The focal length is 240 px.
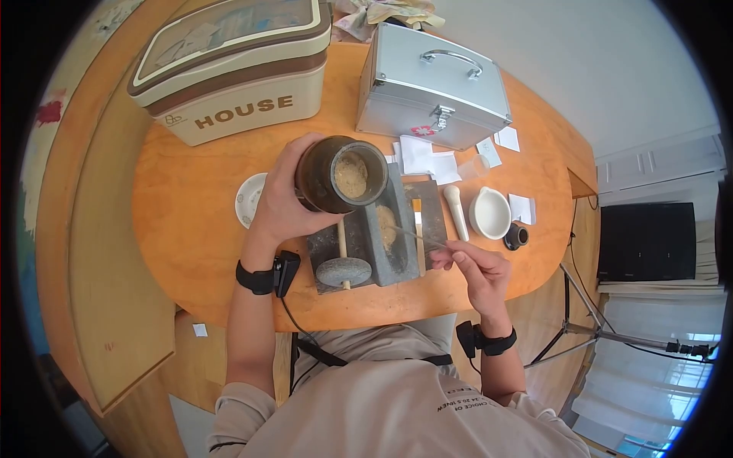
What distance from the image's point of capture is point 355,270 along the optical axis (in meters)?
0.29

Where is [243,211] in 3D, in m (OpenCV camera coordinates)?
(-0.215, -0.035, 0.339)

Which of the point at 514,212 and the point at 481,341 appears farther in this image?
the point at 514,212

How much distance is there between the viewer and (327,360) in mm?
396

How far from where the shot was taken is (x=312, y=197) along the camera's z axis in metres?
0.23

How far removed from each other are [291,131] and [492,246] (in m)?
0.45

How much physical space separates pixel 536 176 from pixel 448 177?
31.6cm

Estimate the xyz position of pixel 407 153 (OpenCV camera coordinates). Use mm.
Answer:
(58, -143, 405)

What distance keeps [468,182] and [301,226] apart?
0.35 meters

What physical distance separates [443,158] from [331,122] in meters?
0.23

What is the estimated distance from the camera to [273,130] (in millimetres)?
370

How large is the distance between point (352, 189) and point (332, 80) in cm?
32.4

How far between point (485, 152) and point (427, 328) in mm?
438

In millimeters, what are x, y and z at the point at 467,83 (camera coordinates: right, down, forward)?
(144, -235, 293)

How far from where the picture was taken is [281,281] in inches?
12.73

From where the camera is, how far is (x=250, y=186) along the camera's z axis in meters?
0.34

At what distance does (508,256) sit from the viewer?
45.9 cm

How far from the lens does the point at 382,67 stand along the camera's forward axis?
25.5 centimetres

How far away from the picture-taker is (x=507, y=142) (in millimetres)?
489
